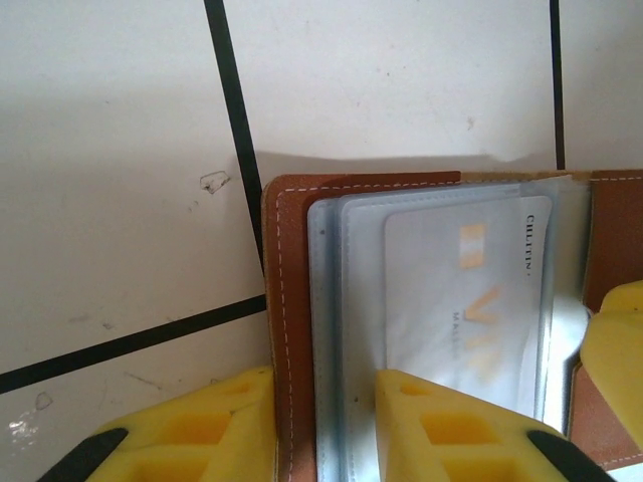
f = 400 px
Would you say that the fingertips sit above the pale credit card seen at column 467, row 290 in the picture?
Nope.

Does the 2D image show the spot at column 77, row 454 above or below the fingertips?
The spot at column 77, row 454 appears below the fingertips in the 2D image.

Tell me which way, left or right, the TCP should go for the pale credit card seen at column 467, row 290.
Right, I think.

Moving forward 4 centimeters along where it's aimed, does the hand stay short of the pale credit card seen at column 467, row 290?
nope

